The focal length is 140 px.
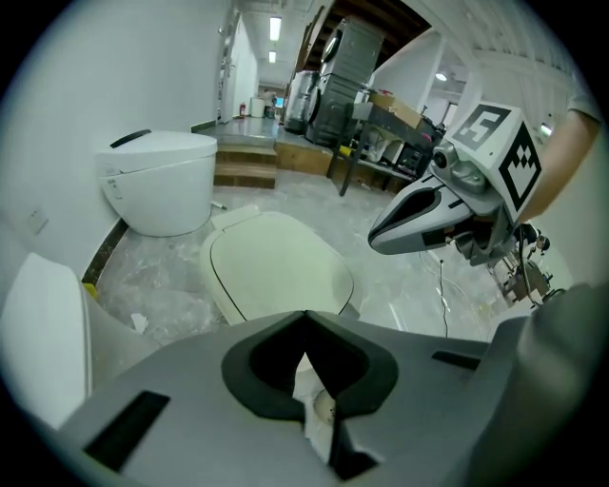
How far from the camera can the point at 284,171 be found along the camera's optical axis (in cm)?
157.2

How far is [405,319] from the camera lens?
645 mm

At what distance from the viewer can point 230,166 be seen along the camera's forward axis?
1.162m

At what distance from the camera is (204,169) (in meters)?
0.541

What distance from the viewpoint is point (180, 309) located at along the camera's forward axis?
454 millimetres

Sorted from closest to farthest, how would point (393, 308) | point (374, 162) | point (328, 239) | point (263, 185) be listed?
point (393, 308) < point (328, 239) < point (263, 185) < point (374, 162)

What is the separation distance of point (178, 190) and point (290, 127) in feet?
7.816

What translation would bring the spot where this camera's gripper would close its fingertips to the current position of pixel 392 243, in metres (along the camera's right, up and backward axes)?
(0.080, 0.051, -0.019)

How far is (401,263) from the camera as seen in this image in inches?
36.99

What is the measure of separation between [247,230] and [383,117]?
1393mm

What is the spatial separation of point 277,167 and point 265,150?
0.256m

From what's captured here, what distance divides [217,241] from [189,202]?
576mm

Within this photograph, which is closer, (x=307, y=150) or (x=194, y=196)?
(x=194, y=196)

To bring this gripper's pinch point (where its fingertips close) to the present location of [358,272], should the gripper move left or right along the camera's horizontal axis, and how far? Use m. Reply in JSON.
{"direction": "right", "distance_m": 0.311}

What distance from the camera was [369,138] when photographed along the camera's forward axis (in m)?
1.539

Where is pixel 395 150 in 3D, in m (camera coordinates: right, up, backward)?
(1.386, 1.374, -1.748)

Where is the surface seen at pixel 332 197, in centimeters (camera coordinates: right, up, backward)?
(28.9, 43.9, -138.1)

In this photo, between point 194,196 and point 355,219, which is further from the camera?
point 355,219

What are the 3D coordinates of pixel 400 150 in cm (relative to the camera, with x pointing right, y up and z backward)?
(141.5, 133.3, -167.3)

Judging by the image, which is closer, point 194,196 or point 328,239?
point 194,196

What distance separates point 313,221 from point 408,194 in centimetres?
89.2

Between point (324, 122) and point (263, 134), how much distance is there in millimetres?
776

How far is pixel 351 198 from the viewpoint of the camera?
1.480 meters

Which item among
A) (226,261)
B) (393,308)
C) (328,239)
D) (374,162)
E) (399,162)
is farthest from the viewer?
(399,162)

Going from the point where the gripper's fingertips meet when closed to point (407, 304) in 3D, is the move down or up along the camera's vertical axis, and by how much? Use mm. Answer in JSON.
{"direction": "down", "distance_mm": 325}

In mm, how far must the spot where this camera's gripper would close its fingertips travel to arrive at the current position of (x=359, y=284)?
720

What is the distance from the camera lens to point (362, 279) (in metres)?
0.775
